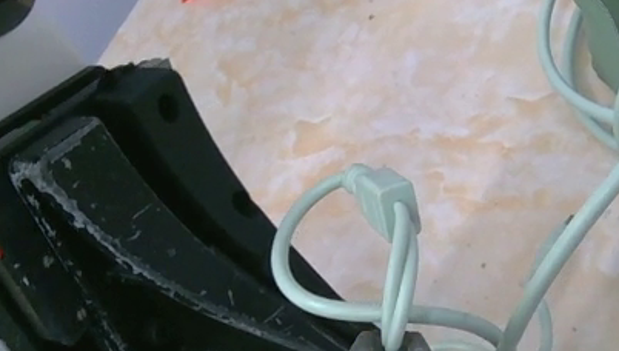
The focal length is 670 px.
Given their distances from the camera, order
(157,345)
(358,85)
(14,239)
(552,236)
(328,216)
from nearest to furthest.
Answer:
(14,239) < (157,345) < (552,236) < (328,216) < (358,85)

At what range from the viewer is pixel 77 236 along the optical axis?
168 millimetres

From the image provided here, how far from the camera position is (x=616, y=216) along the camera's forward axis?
280mm

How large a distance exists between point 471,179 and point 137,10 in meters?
0.45

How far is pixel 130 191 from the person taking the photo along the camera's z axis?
16.8cm

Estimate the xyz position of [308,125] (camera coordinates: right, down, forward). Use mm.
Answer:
(1, -32, 444)

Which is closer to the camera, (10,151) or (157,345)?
(10,151)

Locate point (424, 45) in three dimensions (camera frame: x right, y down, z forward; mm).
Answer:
(71, -79, 412)

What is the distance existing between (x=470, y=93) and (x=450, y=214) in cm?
7.5

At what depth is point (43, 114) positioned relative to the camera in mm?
177

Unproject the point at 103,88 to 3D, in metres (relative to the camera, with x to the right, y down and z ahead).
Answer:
(-0.051, -0.021, 0.181)

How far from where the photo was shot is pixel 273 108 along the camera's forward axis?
0.48 meters

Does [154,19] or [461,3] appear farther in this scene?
[154,19]

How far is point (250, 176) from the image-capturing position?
45.6cm

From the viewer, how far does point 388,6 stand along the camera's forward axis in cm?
45.0

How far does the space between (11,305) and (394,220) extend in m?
0.10

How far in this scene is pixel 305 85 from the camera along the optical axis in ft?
1.53

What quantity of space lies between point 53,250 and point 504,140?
0.24 meters

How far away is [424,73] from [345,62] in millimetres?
68

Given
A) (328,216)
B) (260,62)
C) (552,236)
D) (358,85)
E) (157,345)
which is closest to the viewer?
(157,345)

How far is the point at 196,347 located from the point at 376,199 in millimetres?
78

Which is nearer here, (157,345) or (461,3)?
(157,345)

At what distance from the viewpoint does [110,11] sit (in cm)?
71.9
